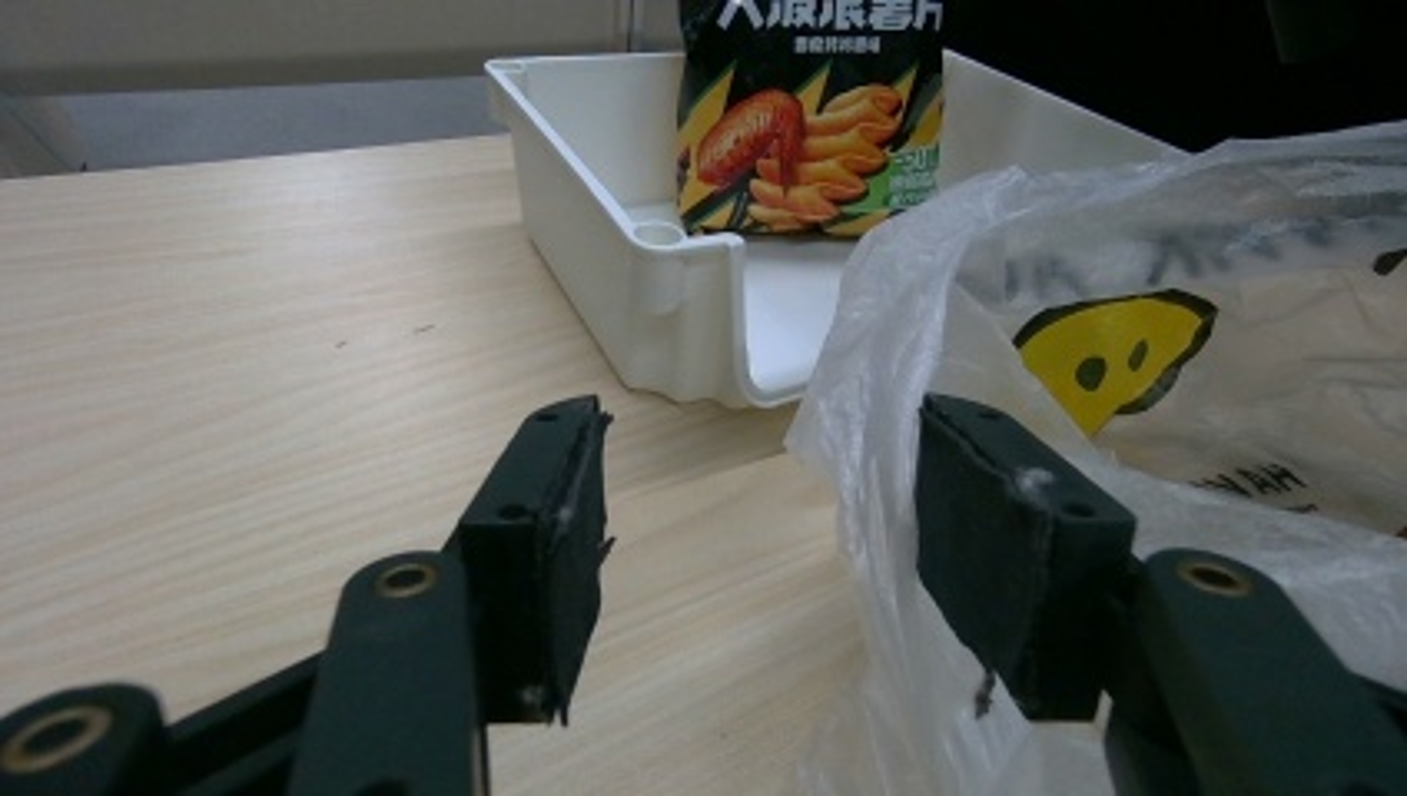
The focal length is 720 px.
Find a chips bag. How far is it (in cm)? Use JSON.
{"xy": [814, 74], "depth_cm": 33.3}
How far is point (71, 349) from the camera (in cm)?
27.6
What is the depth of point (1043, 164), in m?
0.405
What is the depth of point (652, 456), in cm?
26.8
